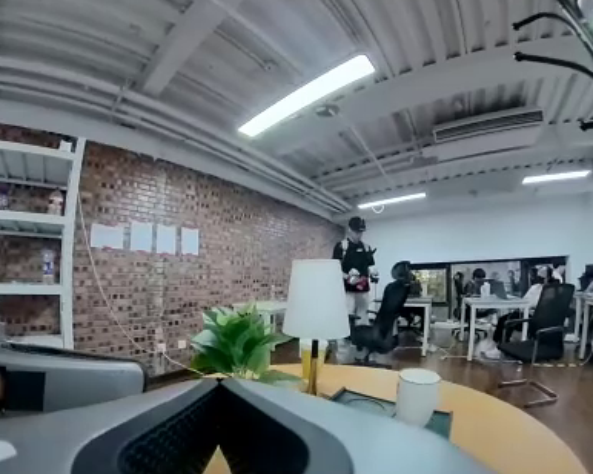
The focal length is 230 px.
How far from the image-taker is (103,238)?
1569 millimetres

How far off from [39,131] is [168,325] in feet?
7.36

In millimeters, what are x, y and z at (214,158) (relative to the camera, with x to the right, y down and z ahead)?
(-989, -1018, 2797)

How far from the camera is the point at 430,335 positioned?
161.95 inches

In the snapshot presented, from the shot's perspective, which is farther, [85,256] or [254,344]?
[85,256]

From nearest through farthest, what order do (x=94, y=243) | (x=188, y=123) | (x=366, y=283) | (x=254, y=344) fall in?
(x=254, y=344), (x=94, y=243), (x=188, y=123), (x=366, y=283)

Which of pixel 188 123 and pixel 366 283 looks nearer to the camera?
pixel 188 123

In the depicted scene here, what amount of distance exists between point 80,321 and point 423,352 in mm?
3993

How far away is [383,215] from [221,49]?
444.2 cm

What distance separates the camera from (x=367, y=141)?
3.40 metres

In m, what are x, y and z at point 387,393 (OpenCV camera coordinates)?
(0.291, 0.436, 0.608)

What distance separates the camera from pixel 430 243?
15.458ft

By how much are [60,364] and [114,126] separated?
2.62m

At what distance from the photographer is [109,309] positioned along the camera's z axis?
154.0cm

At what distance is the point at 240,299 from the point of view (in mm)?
2838

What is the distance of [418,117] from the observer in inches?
111.66

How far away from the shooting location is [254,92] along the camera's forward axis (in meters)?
2.28

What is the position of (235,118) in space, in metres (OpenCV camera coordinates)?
(-0.660, -1.450, 2.663)

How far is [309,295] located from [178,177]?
2.36 metres

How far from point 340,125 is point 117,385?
9.173ft

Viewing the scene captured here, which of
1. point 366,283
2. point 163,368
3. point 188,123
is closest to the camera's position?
point 163,368

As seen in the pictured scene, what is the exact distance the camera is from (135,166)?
191.0 centimetres

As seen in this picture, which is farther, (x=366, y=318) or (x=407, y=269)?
(x=366, y=318)
